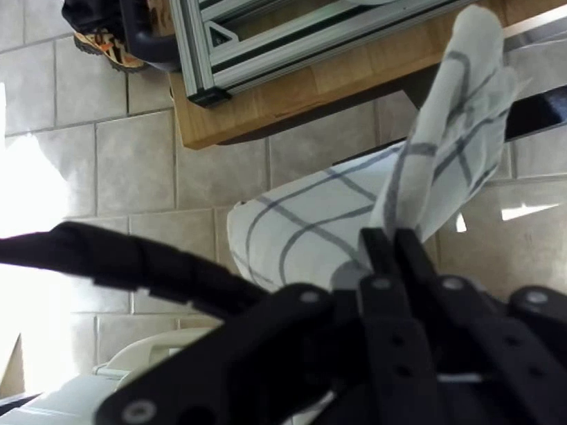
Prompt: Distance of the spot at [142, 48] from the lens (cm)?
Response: roughly 59.5 centimeters

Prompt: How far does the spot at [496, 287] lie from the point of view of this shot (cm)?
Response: roughly 113.3 centimeters

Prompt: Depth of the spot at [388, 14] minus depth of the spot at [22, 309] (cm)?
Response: roughly -125.8 centimeters

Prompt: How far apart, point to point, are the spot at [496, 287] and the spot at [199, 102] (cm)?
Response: roughly 85.2 centimeters

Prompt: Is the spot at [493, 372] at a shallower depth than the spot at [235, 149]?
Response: yes

